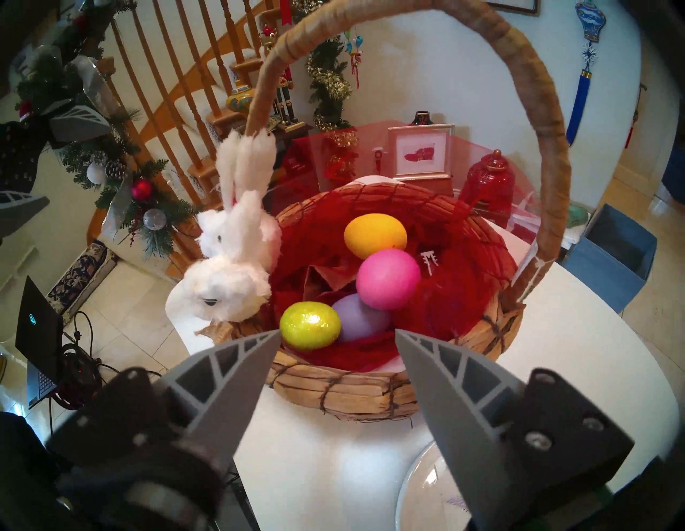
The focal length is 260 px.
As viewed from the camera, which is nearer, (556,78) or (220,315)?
(220,315)

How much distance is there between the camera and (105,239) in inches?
65.83

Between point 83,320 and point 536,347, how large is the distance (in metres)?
2.207

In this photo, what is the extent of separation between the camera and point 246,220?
159 millimetres

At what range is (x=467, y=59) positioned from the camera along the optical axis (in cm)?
100.2

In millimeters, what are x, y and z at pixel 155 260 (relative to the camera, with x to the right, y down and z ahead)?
(-1099, -17, 1476)

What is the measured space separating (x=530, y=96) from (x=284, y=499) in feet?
1.052

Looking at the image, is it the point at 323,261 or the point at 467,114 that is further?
the point at 467,114

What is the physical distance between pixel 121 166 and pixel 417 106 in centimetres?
130.2

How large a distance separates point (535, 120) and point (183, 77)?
1370 millimetres

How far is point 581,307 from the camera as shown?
0.271 meters

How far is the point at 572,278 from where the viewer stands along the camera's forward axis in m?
0.300

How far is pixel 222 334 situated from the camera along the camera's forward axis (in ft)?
0.543

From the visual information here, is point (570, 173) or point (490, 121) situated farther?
point (490, 121)

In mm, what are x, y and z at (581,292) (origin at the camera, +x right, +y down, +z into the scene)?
(311, 38, 284)

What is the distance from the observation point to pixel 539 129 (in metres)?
0.094

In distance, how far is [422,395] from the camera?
3.54 inches

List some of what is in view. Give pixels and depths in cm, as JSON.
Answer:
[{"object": "purple egg", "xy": [360, 318], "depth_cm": 18.5}, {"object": "orange egg", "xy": [374, 234], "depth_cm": 19.9}, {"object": "pink egg", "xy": [387, 277], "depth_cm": 15.4}, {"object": "glittery yellow-green easter egg", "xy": [310, 325], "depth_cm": 17.3}]
